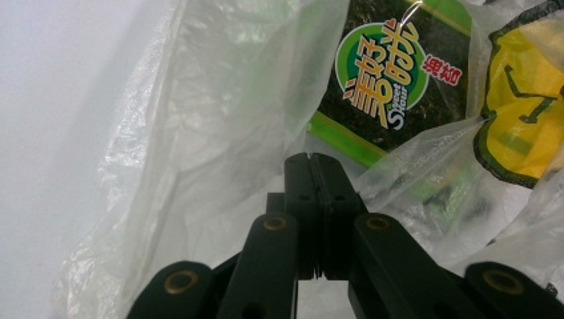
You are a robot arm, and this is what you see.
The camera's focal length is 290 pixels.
The distance between the lens and the green seaweed snack packet at 391,80 is 15.1 centimetres.
The photo places pixel 365,174 at a depth of 14.3 centimetres.
The camera sees pixel 256,61 at a depth of 15.0 centimetres.
Of pixel 282,245 and pixel 148,24, the camera is closer to pixel 282,245.
By my estimate, pixel 3,105 is 14.5 centimetres from the camera.
From the viewpoint of this photo, pixel 382,188 is 14.4 centimetres away.
